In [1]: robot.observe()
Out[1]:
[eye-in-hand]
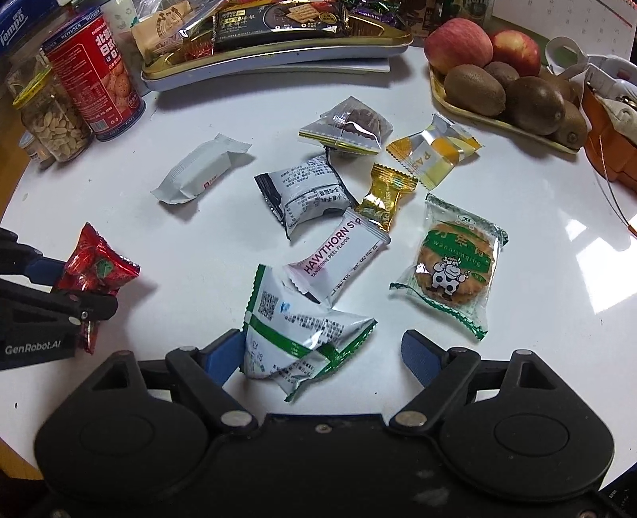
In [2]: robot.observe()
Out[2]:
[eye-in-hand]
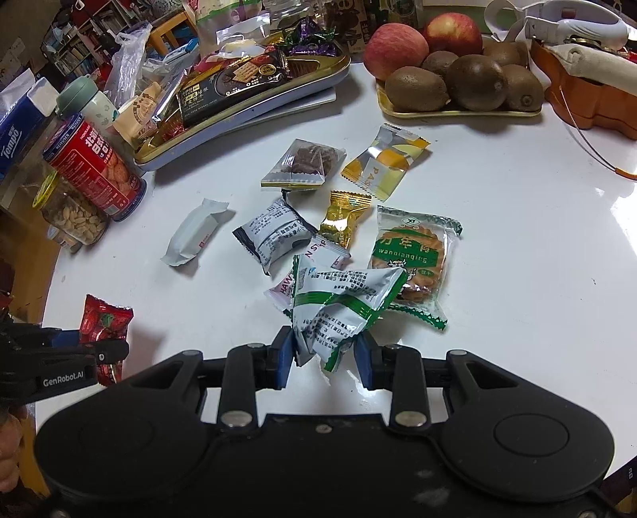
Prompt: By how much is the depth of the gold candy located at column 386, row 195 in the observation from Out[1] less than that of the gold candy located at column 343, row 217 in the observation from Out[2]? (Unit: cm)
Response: 3.4 cm

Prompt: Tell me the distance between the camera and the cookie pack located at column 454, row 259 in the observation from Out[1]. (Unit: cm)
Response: 16.6 cm

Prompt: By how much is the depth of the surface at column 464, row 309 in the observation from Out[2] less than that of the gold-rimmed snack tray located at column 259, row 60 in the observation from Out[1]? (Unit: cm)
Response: 5.4 cm

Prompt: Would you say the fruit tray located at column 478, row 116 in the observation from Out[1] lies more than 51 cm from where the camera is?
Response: no

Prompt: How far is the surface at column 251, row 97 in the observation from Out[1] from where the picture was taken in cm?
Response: 26.9 cm

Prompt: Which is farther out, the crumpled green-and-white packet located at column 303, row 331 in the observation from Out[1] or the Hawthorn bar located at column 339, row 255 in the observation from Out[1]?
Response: the Hawthorn bar

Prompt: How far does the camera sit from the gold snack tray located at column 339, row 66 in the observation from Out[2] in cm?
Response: 27.8 cm

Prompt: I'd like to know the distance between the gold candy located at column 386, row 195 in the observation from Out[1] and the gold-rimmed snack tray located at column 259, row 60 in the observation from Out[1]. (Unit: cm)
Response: 19.4 cm

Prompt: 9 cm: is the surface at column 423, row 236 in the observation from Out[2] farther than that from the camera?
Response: yes

